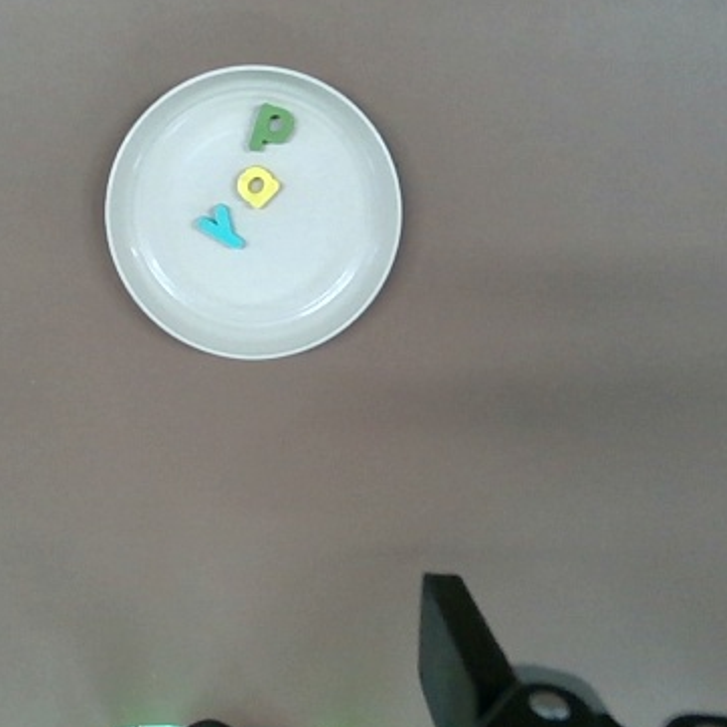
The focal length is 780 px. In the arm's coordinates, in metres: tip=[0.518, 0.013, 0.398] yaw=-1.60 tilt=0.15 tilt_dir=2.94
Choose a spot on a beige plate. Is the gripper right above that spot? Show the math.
Beige plate: pixel (305, 284)
Where the gripper would land: (242, 247)
Gap right in the picture: about 0.044 m
Gap up in the picture: about -0.028 m
Picture right, in the arm's axes = (cos(yaw), sin(yaw)) = (cos(-1.60), sin(-1.60)) = (-0.029, -1.000)
Picture up, in the arm's axes = (-sin(yaw), cos(yaw)) = (1.000, -0.029)
Move = gap right * picture right + gap up * picture up = 0.044 * (-0.029, -1.000) + (-0.028) * (1.000, -0.029) = (-0.029, -0.043) m
Goal = tip + move = (0.518, 0.013) + (-0.029, -0.043) = (0.489, -0.030) m
Length of the move = sqrt((-0.029)^2 + (-0.043)^2) = 0.052 m
Lined up (within 0.02 m)? 0.052 >= 0.02, so no
